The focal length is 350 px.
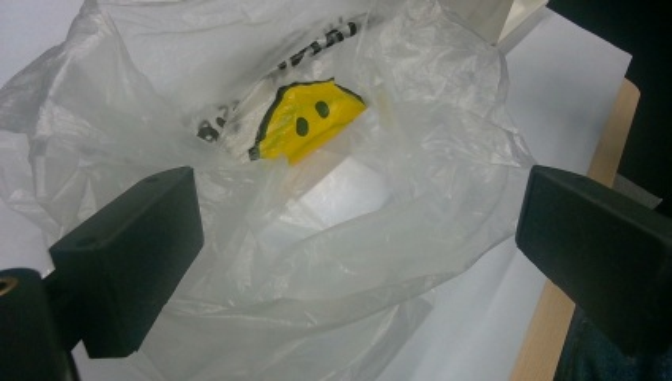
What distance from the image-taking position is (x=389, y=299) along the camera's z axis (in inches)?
8.06

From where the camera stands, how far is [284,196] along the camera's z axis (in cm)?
22.9

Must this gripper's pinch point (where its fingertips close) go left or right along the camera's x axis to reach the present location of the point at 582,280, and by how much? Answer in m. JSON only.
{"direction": "right", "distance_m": 0.044}

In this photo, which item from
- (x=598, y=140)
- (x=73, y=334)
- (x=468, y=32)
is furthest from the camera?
(x=598, y=140)

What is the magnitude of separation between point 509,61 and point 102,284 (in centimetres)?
49.3

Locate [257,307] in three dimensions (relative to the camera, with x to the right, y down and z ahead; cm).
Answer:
(-4.1, 6.1, 18.1)

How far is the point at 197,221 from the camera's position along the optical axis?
96 mm

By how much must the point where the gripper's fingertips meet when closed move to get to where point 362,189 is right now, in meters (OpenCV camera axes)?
(0.009, -0.003, 0.139)

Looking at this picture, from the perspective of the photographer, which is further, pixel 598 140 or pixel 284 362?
pixel 598 140

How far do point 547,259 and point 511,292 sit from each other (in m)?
0.18

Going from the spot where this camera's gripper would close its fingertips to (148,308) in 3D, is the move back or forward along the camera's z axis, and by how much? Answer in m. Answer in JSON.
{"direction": "back", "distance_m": 0.039}

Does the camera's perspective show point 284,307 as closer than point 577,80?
Yes

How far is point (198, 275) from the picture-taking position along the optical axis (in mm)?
180

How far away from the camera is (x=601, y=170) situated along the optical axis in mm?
375

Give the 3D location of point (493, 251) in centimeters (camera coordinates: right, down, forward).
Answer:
(11.8, 4.6, 25.8)

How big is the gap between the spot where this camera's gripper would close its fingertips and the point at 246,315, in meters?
0.10

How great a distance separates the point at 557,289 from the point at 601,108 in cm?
31.2

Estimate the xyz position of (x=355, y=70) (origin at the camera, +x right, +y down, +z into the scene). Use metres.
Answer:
(0.014, -0.089, 0.253)

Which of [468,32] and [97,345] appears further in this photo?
[468,32]

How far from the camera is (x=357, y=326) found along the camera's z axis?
0.20m

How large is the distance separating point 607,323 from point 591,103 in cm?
48.5

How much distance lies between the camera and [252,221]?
20.7cm

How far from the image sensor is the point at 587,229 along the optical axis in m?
0.07

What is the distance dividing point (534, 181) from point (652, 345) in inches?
1.56

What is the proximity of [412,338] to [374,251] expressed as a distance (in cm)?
5.6

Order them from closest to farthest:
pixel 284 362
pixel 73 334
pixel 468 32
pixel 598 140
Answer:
pixel 73 334
pixel 284 362
pixel 468 32
pixel 598 140

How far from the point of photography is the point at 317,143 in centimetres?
23.3
